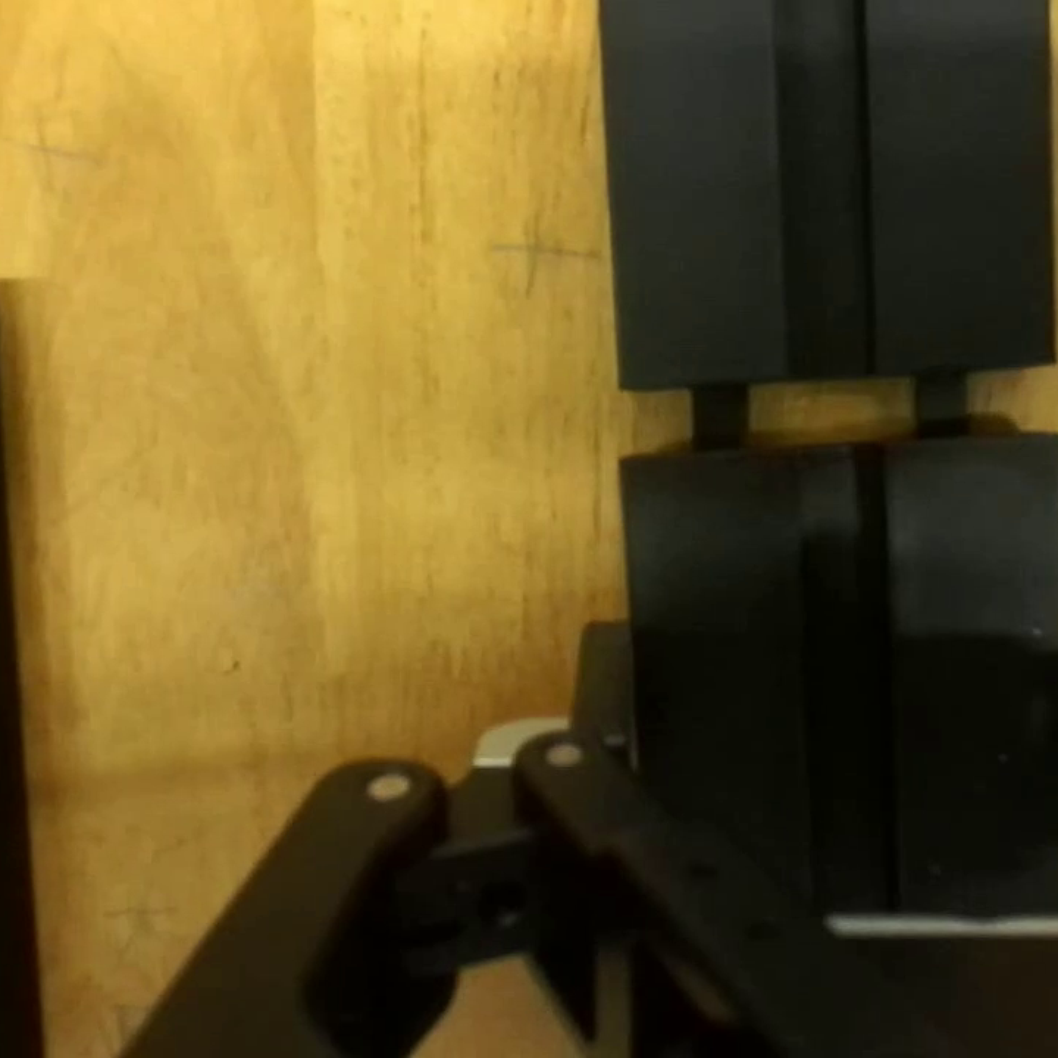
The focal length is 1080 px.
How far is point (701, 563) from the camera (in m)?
0.16
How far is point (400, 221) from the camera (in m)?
0.17
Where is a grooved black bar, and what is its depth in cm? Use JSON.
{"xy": [955, 53], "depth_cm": 15.2}
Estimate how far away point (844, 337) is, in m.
0.16
